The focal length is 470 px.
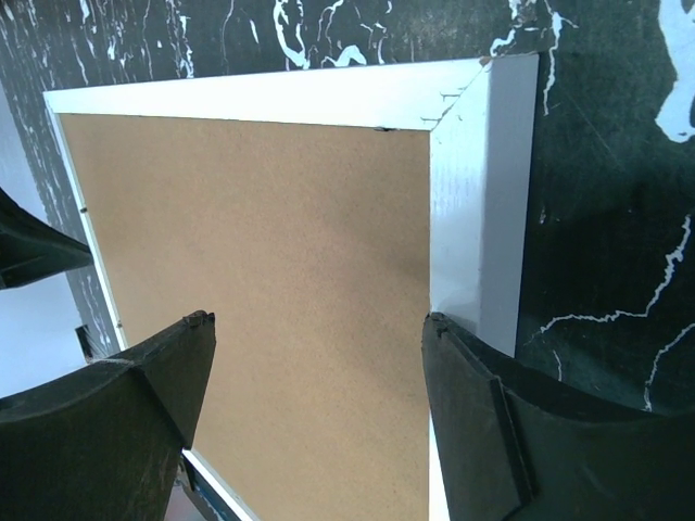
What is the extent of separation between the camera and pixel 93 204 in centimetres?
41.8

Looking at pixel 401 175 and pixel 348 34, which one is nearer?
pixel 401 175

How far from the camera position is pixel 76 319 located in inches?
32.31

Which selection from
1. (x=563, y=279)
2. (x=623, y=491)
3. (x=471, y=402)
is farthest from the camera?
(x=563, y=279)

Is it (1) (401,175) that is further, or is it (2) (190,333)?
(1) (401,175)

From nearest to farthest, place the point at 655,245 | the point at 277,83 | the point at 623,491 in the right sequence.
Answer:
the point at 623,491, the point at 655,245, the point at 277,83

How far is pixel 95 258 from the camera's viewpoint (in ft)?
1.535

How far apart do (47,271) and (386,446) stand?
403mm

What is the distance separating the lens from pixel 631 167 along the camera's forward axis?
0.396 ft

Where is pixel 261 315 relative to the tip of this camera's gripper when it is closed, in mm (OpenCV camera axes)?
(-36, 10, 104)

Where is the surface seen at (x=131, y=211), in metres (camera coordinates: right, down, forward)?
(-0.162, -0.037, 0.349)

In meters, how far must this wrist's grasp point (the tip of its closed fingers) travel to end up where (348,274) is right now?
0.042

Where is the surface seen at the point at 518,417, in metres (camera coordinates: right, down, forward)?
(0.026, 0.024, 0.072)

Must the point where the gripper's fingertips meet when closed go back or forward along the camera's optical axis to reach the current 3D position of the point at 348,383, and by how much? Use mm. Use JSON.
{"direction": "forward", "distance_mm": 64}

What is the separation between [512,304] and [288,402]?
0.155m

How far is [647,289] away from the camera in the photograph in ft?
0.417

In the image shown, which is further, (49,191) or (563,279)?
(49,191)

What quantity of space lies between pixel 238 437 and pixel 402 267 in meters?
0.244

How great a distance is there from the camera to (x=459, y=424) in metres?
0.105

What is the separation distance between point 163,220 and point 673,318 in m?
0.282

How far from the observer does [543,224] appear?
0.143 metres

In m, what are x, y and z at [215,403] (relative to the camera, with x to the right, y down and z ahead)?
(-0.101, 0.109, 0.355)

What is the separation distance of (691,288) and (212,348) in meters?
0.136

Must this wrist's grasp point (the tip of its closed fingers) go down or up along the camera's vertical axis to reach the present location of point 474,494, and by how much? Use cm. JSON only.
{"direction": "down", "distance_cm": 2.8}

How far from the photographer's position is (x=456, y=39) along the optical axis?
0.472ft

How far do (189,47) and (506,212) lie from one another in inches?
8.12

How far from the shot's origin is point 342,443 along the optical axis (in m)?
0.234
